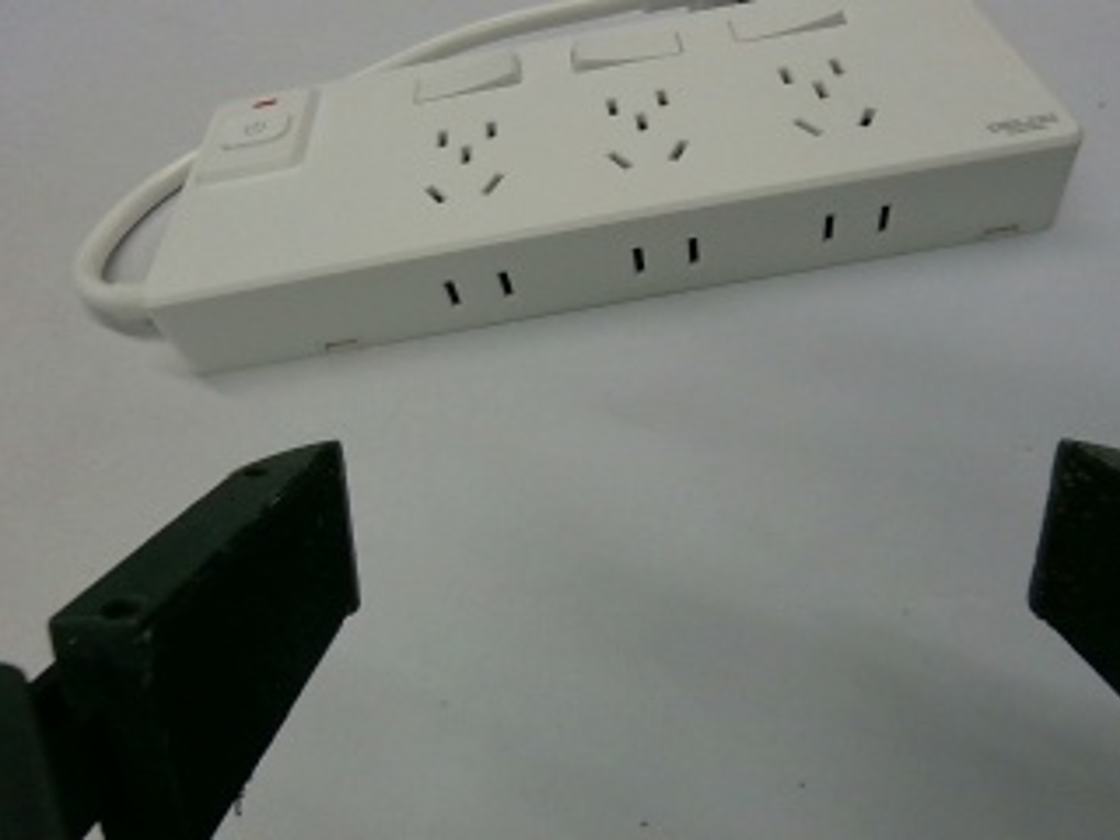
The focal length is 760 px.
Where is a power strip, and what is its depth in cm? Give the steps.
Pixel: (677, 152)
Edges: (162, 242), (1044, 90)
Size in the image = √((1044 − 162)² + (242 − 90)²) = 895 px
Physical size ≈ 21.0 cm
Distance = focal length × physical size ÷ size in the image = 760 × 21.0 ÷ 895 = 17.8 cm
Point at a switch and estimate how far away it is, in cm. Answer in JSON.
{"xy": [610, 47], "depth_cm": 20.7}
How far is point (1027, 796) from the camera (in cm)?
11.1
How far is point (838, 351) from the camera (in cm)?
16.6
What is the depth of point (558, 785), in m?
0.12
